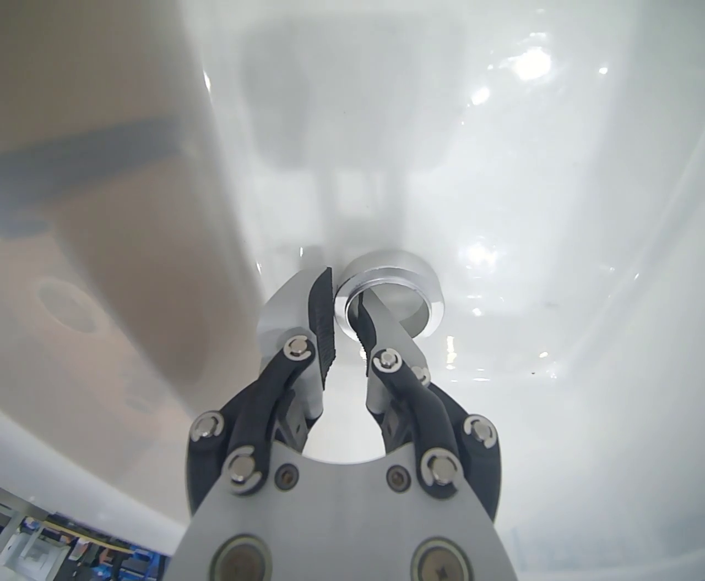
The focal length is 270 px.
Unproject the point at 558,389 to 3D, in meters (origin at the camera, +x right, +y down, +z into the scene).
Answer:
(0.136, 0.060, 0.159)

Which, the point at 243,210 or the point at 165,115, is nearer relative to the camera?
the point at 165,115

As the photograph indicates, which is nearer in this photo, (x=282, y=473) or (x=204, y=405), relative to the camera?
(x=282, y=473)

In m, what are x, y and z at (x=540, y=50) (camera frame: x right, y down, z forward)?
(0.057, -0.071, 0.069)

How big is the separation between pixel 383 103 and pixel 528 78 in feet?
0.144

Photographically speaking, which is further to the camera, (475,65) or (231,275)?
(231,275)

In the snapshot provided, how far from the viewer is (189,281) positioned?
9.0 cm

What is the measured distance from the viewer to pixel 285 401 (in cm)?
7.7

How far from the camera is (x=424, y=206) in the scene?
100 millimetres

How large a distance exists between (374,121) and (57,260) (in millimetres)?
91

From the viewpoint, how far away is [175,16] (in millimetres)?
69

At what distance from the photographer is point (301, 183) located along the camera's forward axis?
98 millimetres

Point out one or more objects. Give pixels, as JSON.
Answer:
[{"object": "metal ring", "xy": [432, 294]}]

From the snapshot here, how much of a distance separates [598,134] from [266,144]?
0.367ft

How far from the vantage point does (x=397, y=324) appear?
104 millimetres

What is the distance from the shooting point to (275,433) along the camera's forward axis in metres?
0.071

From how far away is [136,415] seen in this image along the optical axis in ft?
0.229

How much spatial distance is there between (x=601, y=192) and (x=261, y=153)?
0.125m
